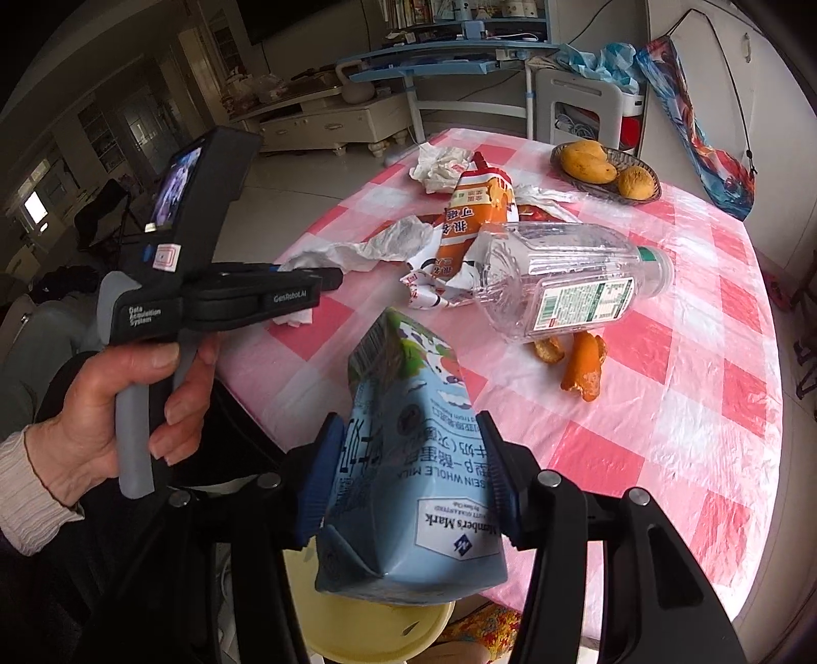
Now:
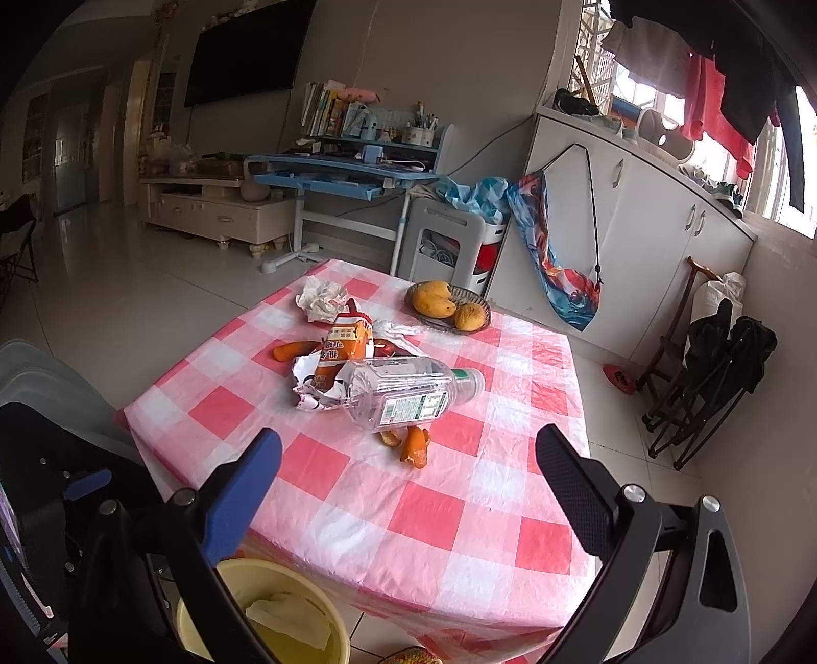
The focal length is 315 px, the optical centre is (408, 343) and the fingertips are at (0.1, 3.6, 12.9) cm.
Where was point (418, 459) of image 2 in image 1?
[589, 387]
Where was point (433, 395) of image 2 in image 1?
[614, 283]
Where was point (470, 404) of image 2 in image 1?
[655, 300]
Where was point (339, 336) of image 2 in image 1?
[467, 201]
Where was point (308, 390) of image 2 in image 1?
[425, 280]
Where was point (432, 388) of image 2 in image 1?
[609, 271]
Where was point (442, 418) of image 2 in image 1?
[621, 320]
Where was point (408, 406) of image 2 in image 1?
[578, 300]
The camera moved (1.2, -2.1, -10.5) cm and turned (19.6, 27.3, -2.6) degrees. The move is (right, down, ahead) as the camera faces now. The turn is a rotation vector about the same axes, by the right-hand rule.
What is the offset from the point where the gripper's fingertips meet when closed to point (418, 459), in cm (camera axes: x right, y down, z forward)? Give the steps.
Match in image 1: (589, 387)
Lens distortion: too large to triangulate
Depth ≈ 27.2 cm
Right of the camera ≈ 0.9 cm
Down from the camera ≈ 10.6 cm
Offset = (right, down, depth) − fingertips = (0.9, 10.6, 27.2) − (0.1, 3.6, 12.9) = (0.8, 7.0, 14.3) cm
Would closing now pinch that exact spot? no
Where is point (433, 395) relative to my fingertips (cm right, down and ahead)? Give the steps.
Match in image 1: (614, 283)
Lens distortion: too large to triangulate
Depth ≈ 28.6 cm
Right of the camera = (x − centre x) × depth / focal length = (433 − 408) × 28.6 / 315 = 2.3 cm
Down from the camera = (y − centre y) × depth / focal length = (395 − 343) × 28.6 / 315 = 4.7 cm
Offset = (right, down, depth) − fingertips = (2.3, 4.7, 28.6) − (0.1, 3.6, 12.9) = (2.2, 1.1, 15.7) cm
Would closing now pinch that exact spot? no
